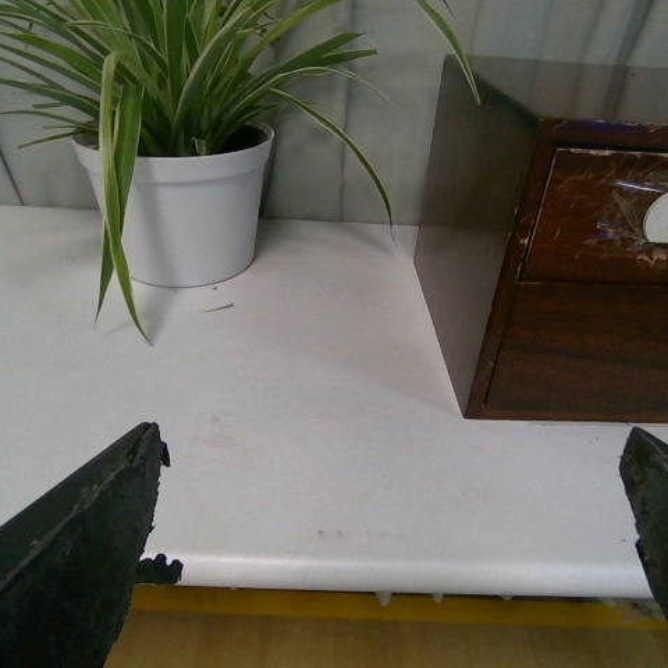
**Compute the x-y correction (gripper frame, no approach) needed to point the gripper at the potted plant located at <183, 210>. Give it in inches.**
6 inches left and 3 inches down

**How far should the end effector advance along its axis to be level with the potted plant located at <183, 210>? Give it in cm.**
41 centimeters

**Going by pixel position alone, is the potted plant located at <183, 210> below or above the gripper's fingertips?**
above

